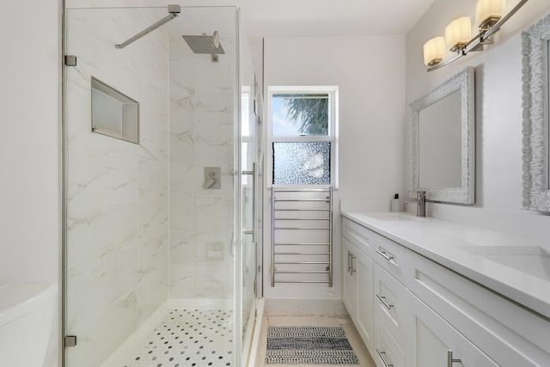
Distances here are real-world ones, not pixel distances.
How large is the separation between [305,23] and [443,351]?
7.62ft

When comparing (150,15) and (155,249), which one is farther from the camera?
(155,249)

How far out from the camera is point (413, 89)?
2.21 meters

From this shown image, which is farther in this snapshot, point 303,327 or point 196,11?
point 303,327

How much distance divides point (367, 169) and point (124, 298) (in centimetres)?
208

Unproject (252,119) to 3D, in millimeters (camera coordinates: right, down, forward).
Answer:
(-154, -430, 1756)

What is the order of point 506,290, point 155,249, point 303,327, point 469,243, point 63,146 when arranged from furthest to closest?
point 303,327
point 155,249
point 63,146
point 469,243
point 506,290

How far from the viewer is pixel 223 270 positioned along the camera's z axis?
1435mm

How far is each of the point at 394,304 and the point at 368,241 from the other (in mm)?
450

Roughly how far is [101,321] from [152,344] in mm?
291

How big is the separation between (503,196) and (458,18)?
110 centimetres

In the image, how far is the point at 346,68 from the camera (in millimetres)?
2369

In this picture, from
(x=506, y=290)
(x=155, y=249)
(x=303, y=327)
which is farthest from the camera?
(x=303, y=327)

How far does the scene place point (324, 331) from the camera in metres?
2.06

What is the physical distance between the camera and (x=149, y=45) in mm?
1470

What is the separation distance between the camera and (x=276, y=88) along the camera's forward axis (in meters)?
2.41

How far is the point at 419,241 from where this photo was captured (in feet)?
3.40

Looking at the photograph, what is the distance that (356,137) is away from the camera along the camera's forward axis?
2371 mm

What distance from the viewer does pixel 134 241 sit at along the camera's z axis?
5.08 ft

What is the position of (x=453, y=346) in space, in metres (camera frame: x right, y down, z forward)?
(0.56, 0.51, 0.81)

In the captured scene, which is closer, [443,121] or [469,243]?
[469,243]

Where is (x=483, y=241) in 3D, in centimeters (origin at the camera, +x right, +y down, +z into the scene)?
(87, 24, 108)

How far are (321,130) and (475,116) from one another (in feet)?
4.01
